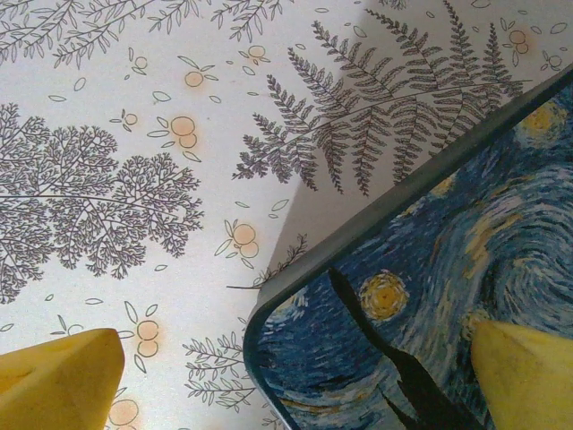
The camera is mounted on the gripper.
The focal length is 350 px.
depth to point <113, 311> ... 0.158 metres
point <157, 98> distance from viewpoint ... 0.168 metres
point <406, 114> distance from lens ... 0.178 metres
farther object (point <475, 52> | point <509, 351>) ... point <475, 52>
